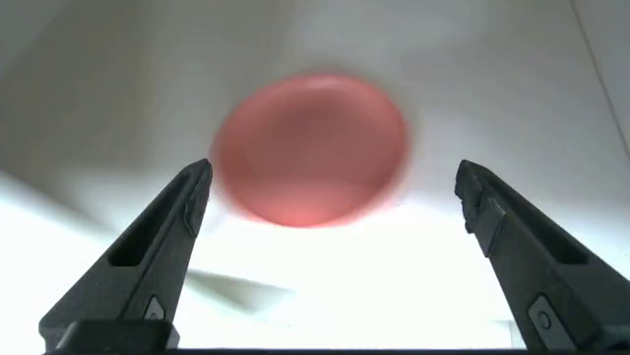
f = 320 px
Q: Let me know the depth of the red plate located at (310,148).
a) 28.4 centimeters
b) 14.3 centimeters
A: a
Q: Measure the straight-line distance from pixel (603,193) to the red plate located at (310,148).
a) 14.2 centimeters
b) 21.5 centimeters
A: b
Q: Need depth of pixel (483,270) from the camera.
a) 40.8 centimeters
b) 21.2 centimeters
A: b
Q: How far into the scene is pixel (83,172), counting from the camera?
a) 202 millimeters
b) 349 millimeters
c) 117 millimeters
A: b
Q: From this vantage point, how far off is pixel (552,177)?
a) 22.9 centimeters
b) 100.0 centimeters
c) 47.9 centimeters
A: a
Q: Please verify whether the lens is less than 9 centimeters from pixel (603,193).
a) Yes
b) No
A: b
